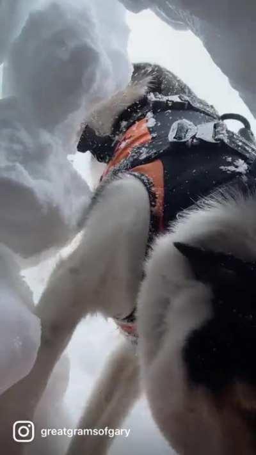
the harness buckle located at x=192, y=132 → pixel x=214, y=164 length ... 7 centimeters
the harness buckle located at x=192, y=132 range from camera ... 112 centimeters
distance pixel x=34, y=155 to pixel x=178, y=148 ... 22 centimeters
